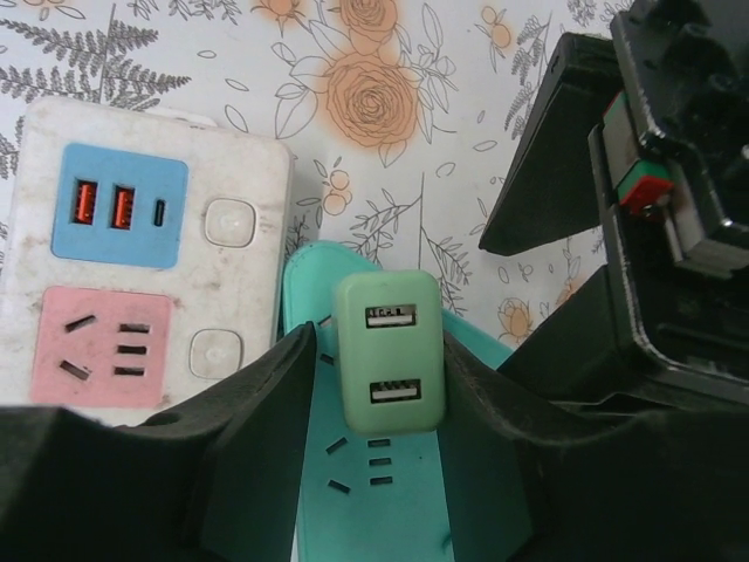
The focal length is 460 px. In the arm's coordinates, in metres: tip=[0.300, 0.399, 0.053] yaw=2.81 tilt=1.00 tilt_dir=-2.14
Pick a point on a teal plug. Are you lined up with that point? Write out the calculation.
Teal plug: pixel (389, 310)
Going straight down, the gripper lands at: (371, 338)
Gap right in the picture ≈ -0.009 m, after correcting for the viewing angle (in raw pixels, the point is right of the landing spot)
Gap up in the picture ≈ 0.008 m
Picture right, in the arm's axes = (cos(yaw), sin(yaw)) = (cos(2.81), sin(2.81)) = (-0.946, 0.326)
Picture up, in the arm's axes = (-sin(yaw), cos(yaw)) = (-0.326, -0.946)
Move = gap right * picture right + gap up * picture up = -0.009 * (-0.946, 0.326) + 0.008 * (-0.326, -0.946) = (0.006, -0.011) m
Target = tip + move = (0.300, 0.399) + (0.006, -0.011) = (0.306, 0.388) m
Length of the move = sqrt(0.006^2 + (-0.011)^2) = 0.013 m
Lined up (within 0.02 m)? 0.013 < 0.02, so yes
